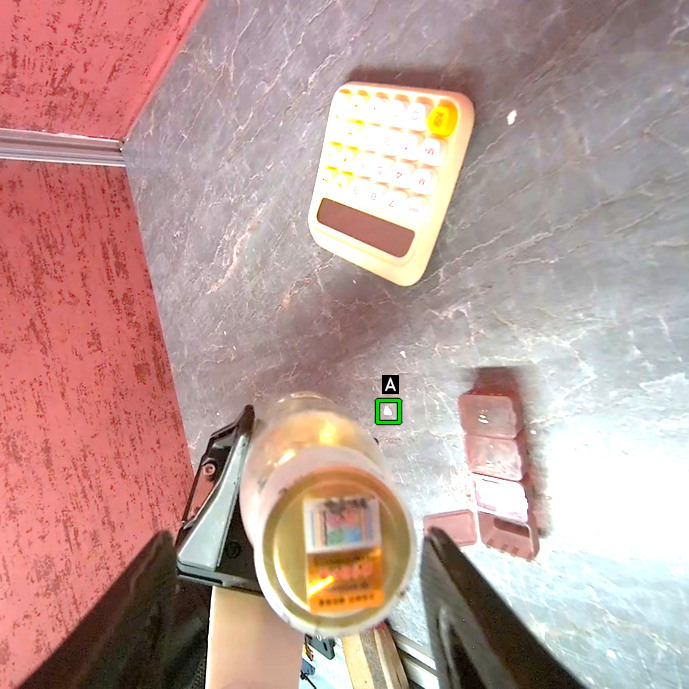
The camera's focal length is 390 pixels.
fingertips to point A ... 29.5 centimeters.
